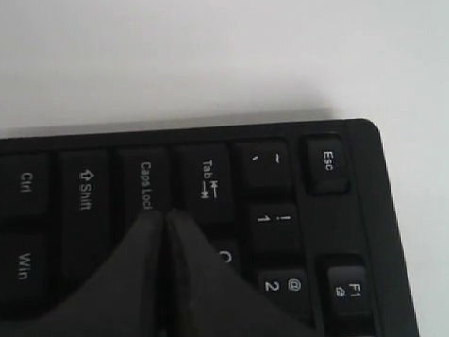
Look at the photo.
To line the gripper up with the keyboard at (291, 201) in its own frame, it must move 0.5 cm up.
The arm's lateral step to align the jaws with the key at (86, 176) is 2.4 cm left.
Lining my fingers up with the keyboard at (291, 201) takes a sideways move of 4.0 cm right.
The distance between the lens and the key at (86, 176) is 14.4 cm.
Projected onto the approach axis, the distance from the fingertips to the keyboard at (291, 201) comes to 2.6 cm.
